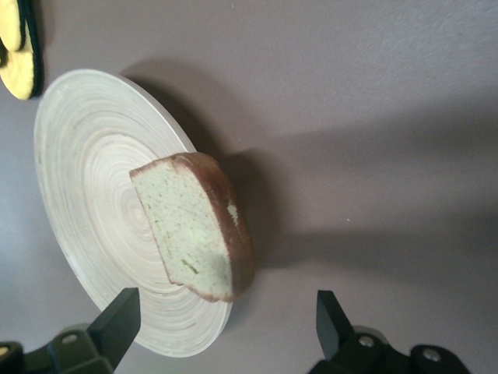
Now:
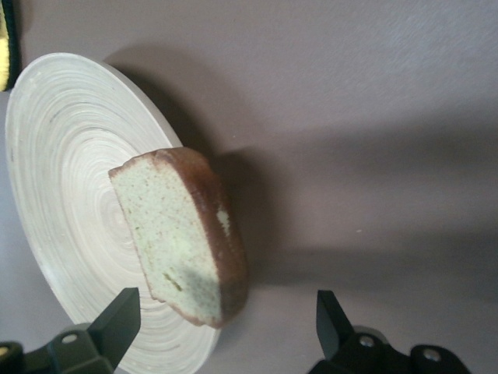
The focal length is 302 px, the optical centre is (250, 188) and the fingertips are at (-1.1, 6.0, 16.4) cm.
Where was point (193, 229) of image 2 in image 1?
[207, 220]
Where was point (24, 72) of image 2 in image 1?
[52, 85]
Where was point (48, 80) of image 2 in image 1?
[74, 92]
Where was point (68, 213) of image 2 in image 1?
[91, 209]
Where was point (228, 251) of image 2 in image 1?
[237, 237]
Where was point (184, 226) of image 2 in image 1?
[200, 218]
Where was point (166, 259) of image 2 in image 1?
[183, 246]
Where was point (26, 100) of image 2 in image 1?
[53, 109]
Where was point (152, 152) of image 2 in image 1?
[171, 156]
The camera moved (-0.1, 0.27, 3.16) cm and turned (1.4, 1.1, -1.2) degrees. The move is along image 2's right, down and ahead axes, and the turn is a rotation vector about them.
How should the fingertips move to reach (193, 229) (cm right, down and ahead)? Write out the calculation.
Same point in image 1: (207, 220)
Lens distortion: small
Corrected for the turn = (207, 220) rotated by (-1.4, -1.1, 1.2) degrees = (200, 227)
Shift in x = 200 - 193 = 7 px, too small to triangulate
Estimated depth ≈ 15.5 cm
Right of the camera = (x - centre x) · depth / focal length = (193 - 250) · 15.5 / 302 = -2.9 cm
Down from the camera = (y - centre y) · depth / focal length = (229 - 188) · 15.5 / 302 = 2.1 cm
From the fingertips = (right, down, depth) - fingertips = (-2.9, 2.1, 15.5) - (-1.1, 6.0, 16.4) = (-1.8, -3.9, -0.9) cm
Between the fingers? no
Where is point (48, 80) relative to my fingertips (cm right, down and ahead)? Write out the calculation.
Same point in image 1: (74, 92)
Lens distortion: small
Corrected for the turn = (74, 92) rotated by (-1.4, -1.1, 1.2) degrees = (70, 95)
Shift in x = 70 - 48 = 22 px
Pixels from centre = 70 - 250 = -180 px
Depth = (focal length · move right - pixels from centre · move ahead) / shift = (302 · (-0.1) - (-180) · 3.16) / 22 = (-30.2 - (-568.8)) / 22 = 538.6 / 22 = 24.5 cm
Right of the camera ≈ -16.6 cm
Down from the camera ≈ -8.8 cm
From the fingertips = (right, down, depth) - fingertips = (-16.6, -8.8, 24.5) - (-1.1, 6.0, 16.4) = (-15.5, -14.8, 8.1) cm
Between the fingers? no
